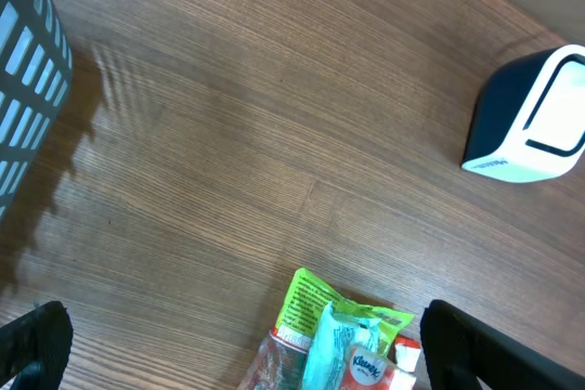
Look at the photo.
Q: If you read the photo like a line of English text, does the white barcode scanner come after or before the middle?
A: after
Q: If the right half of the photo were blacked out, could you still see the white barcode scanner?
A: no
